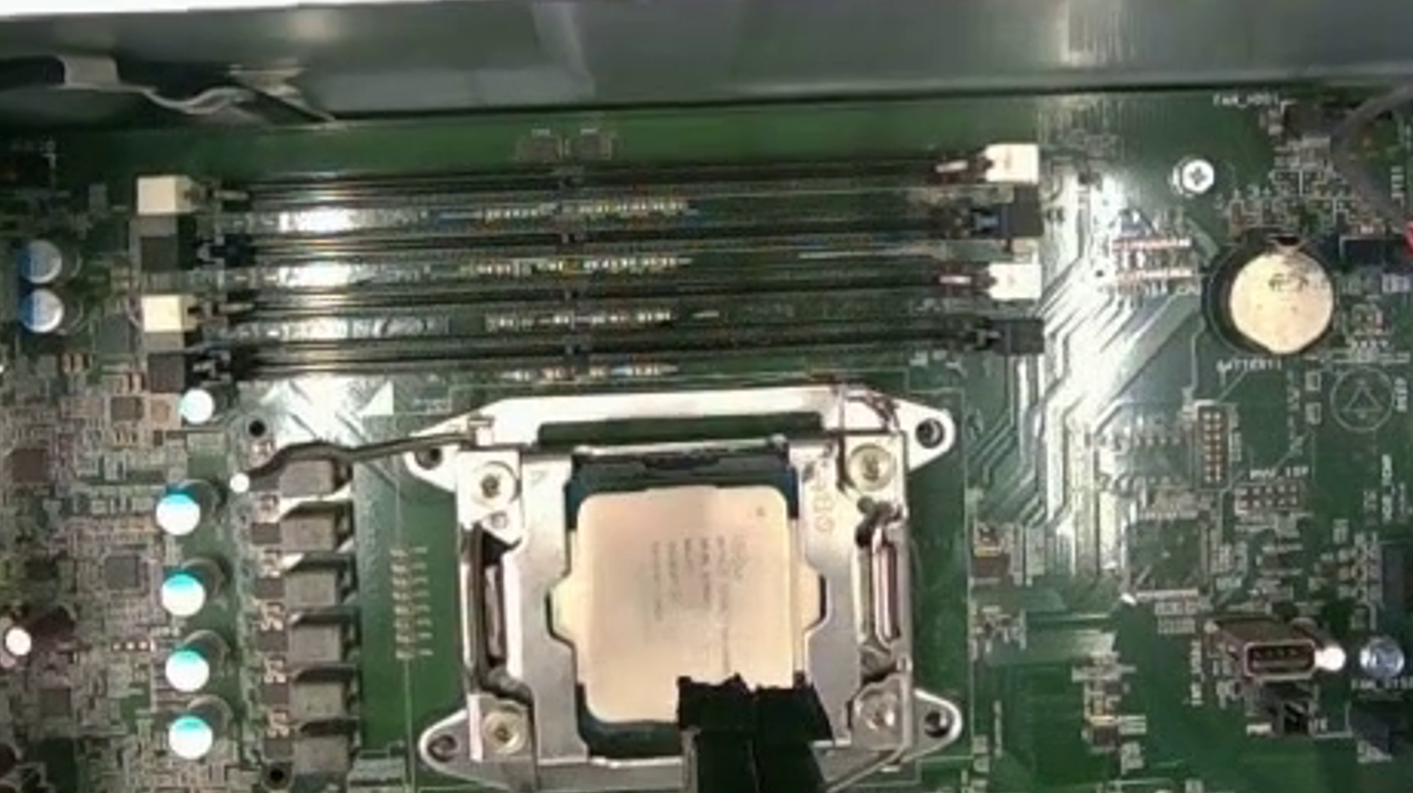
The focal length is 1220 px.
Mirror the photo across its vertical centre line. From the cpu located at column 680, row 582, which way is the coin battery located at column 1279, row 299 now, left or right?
left

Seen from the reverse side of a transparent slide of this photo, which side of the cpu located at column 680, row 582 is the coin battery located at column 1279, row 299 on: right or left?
left

